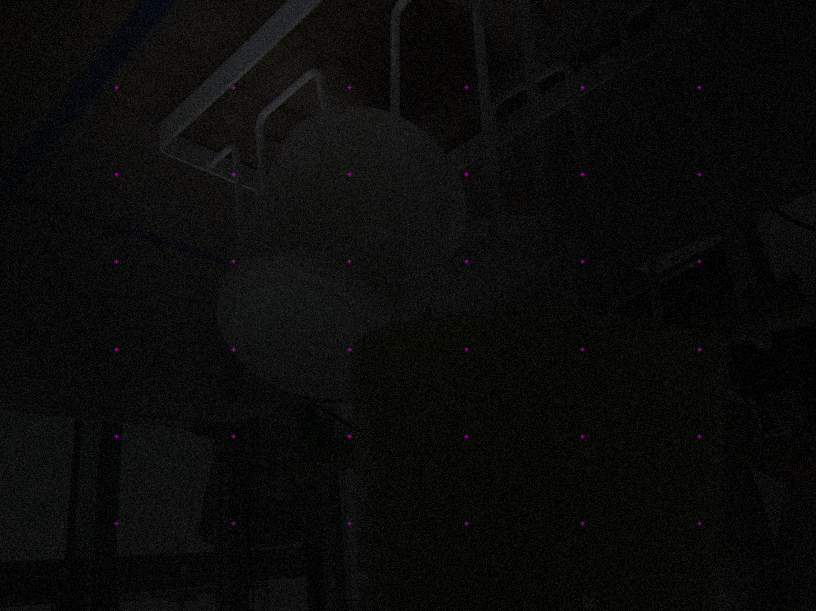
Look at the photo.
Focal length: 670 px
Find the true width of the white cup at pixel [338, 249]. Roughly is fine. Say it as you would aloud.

Six centimetres

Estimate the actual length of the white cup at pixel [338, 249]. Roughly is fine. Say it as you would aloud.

Ten centimetres

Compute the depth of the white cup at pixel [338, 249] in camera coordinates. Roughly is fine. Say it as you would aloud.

Eighteen centimetres

